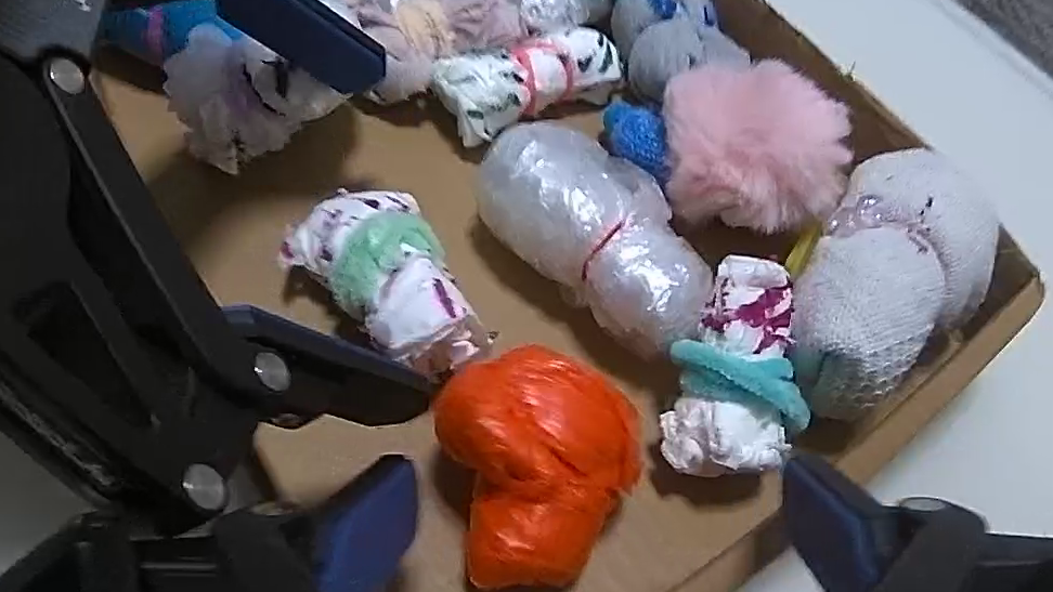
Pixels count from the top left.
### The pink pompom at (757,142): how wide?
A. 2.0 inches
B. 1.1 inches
A

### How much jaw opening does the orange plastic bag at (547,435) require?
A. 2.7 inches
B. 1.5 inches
B

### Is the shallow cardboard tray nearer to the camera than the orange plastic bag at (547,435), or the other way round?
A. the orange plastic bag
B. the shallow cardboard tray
A

